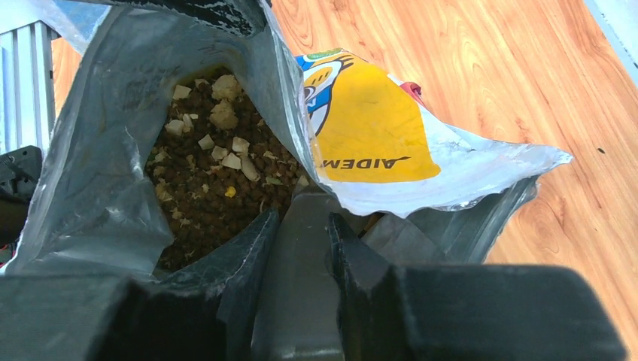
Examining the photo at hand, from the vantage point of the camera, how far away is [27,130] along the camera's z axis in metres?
0.45

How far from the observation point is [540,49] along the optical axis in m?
0.38

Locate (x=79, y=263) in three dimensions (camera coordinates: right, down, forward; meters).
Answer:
(-0.107, 0.039, 0.145)

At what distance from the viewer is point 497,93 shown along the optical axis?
1.233 feet

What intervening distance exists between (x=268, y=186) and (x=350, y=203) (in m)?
0.17

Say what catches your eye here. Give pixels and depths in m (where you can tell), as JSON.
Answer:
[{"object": "pet food", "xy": [218, 188], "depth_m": 0.244}, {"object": "open bag", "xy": [98, 165]}, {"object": "wooden table", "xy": [489, 82], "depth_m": 0.380}]

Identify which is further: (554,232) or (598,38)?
(598,38)

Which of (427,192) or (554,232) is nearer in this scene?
(427,192)

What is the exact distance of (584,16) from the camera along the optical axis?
385 mm

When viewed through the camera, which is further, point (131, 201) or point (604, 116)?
point (604, 116)

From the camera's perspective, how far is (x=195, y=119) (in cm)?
25.7

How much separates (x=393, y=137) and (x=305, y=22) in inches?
13.92

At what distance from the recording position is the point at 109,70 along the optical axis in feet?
0.40

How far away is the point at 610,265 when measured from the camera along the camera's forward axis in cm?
31.9

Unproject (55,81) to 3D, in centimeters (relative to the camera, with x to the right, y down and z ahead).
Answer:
(-38.3, -14.2, 46.9)

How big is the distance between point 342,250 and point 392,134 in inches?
2.65

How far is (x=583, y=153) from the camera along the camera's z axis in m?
0.35

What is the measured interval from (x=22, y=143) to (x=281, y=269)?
53.2 cm
